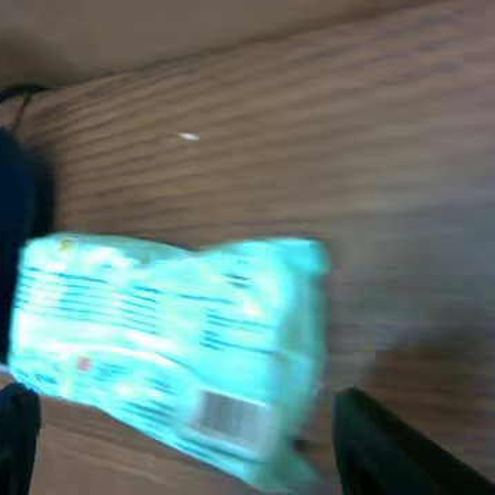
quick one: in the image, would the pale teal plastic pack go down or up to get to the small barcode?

Down.

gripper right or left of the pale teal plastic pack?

Right.

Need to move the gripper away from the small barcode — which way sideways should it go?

Left.

